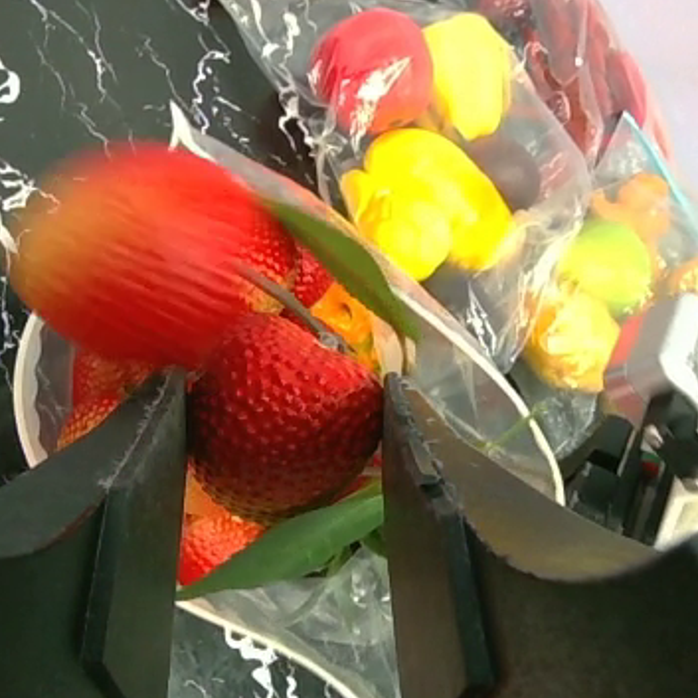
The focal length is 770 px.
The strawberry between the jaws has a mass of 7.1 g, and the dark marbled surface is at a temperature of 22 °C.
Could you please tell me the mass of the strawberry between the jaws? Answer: The strawberry between the jaws has a mass of 7.1 g.
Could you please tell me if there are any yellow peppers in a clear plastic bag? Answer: Yes, there are.
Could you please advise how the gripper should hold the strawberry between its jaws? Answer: Gently, without squeezing too hard.
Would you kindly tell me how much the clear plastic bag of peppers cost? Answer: Sorry, the photo can't show its price.
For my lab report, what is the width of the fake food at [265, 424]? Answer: 0.033 m.
